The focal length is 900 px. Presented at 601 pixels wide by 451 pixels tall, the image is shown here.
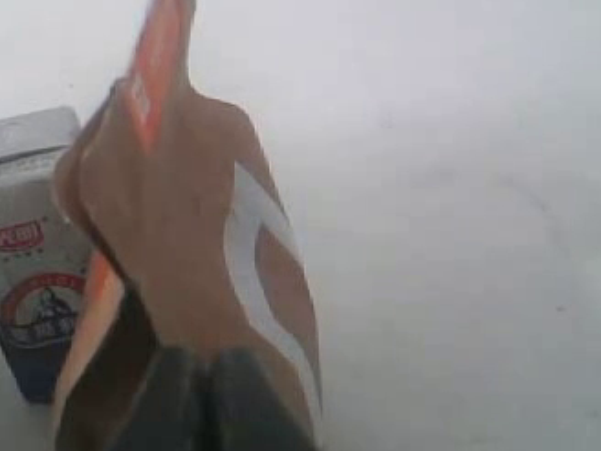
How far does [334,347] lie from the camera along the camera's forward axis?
13.91 inches

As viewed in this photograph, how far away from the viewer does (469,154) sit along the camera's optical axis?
443 mm

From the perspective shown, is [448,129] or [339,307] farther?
[448,129]

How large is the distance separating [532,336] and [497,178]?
99mm

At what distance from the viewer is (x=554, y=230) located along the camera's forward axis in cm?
39.6

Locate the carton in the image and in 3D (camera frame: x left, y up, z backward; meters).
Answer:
[19,252], at (0.094, -0.009, -0.295)

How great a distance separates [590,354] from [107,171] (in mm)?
238

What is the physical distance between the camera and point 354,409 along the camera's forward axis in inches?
13.00

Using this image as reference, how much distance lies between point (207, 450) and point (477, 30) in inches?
18.83

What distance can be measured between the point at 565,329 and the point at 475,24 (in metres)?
0.25

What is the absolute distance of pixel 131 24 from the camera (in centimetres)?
60.5

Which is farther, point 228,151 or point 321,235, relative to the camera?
point 321,235

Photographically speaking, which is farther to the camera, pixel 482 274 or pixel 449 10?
pixel 449 10

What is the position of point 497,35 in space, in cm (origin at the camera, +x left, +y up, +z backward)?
(-11.2, 10.9, -53.2)

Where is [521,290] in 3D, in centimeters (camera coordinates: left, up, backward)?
(-8.5, -2.5, -37.0)

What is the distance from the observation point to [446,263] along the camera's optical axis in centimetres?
38.6

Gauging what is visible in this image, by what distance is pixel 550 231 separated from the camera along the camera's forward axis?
39.5 centimetres

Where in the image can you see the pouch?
(171, 206)

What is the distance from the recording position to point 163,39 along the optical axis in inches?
7.64
